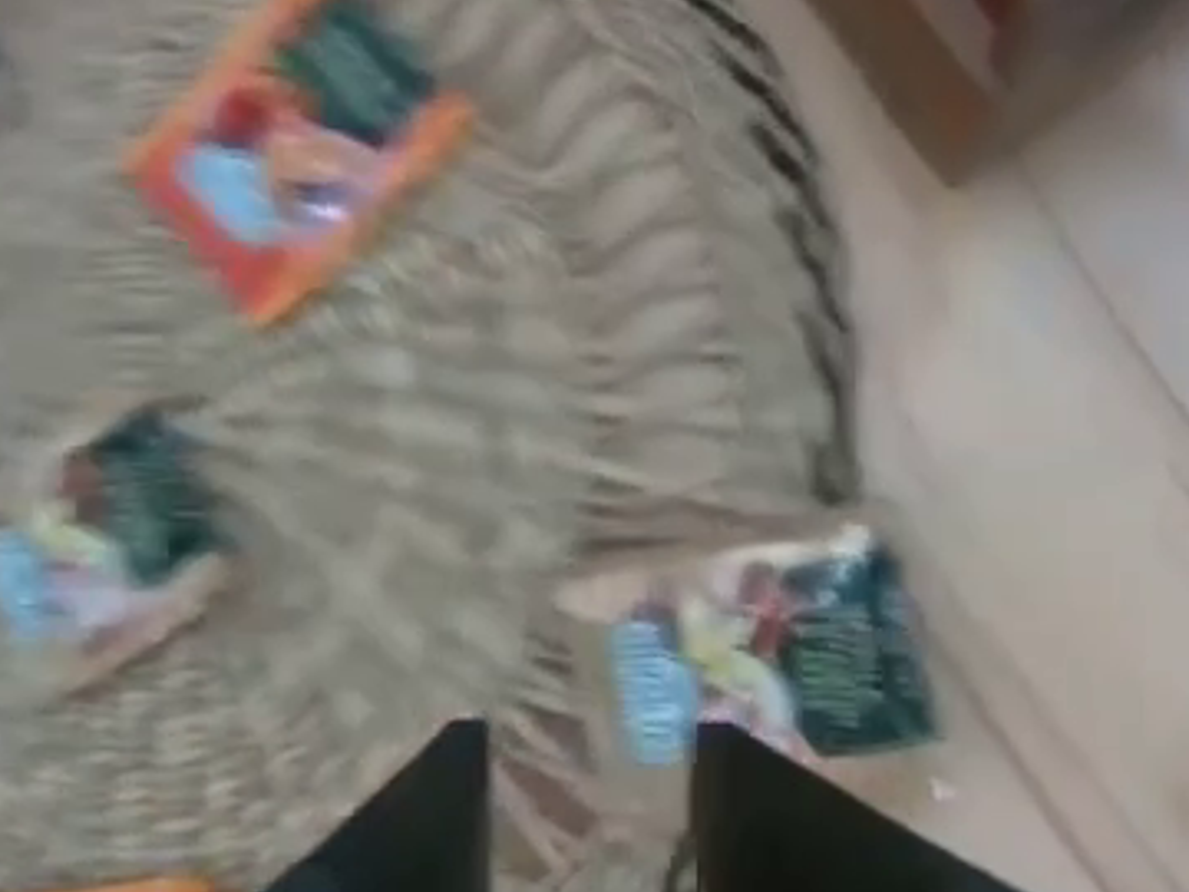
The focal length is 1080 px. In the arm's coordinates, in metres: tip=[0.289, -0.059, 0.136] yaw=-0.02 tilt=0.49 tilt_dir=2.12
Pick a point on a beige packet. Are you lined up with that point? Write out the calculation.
Beige packet: at (771, 645)
Where the gripper would land: (707, 684)
Offset right in the image ~ 0.014 m
Offset up in the image ~ 0.009 m
Image right, in the arm's axes = (cos(yaw), sin(yaw)) = (cos(-0.02), sin(-0.02)) = (1.000, -0.020)
Image up, in the arm's axes = (-sin(yaw), cos(yaw)) = (0.020, 1.000)
Move = offset right * image right + offset up * image up = 0.014 * (1.000, -0.020) + 0.009 * (0.020, 1.000) = (0.014, 0.009) m
Goal = tip + move = (0.289, -0.059) + (0.014, 0.009) = (0.303, -0.050) m
Length of the move = sqrt(0.014**2 + 0.009**2) = 0.017 m
Lined up (within 0.02 m)? 0.017 < 0.02, so yes
